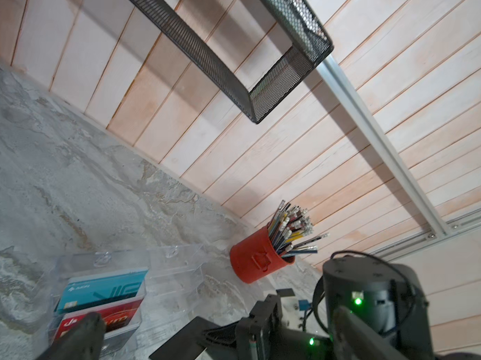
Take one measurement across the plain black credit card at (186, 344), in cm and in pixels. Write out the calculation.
Physical size ≈ 4.0 cm
Edges: (175, 333), (198, 356)
Size in pixels = √((198 - 175)² + (356 - 333)²) = 33 px
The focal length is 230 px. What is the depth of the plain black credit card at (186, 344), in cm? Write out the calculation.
Depth = focal length · physical size / size in pixels = 230 · 4.0 / 33 = 27.9 cm
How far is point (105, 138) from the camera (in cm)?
47.8
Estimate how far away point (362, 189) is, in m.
0.647
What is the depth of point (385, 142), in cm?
49.5
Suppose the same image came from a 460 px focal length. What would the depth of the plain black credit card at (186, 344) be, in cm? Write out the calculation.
Depth = focal length · physical size / size in pixels = 460 · 4.0 / 33 = 55.8 cm
